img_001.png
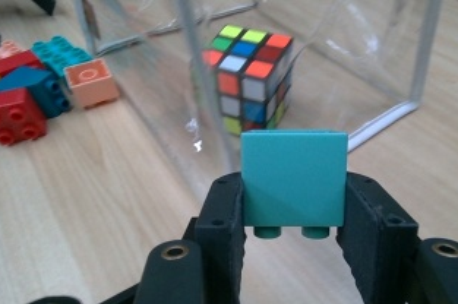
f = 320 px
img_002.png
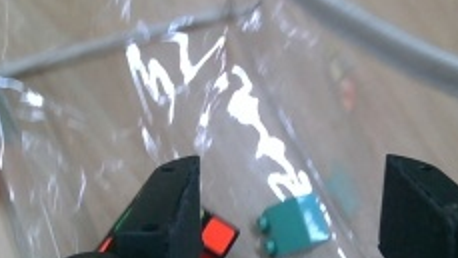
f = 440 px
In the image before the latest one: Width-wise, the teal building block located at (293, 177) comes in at 3.0 centimetres.
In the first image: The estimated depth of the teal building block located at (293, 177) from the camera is 9.3 centimetres.
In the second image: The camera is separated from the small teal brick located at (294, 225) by 27.0 centimetres.
